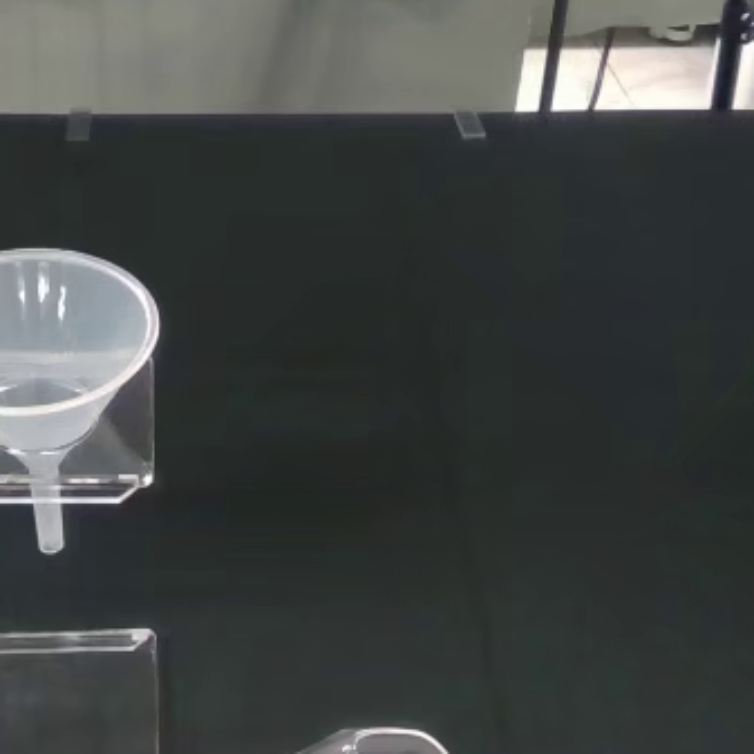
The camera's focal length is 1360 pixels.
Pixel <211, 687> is 0.000 meters above the table.
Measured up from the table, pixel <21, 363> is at 0.190 meters.
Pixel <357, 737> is 0.016 meters above the table.
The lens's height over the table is 0.496 meters.
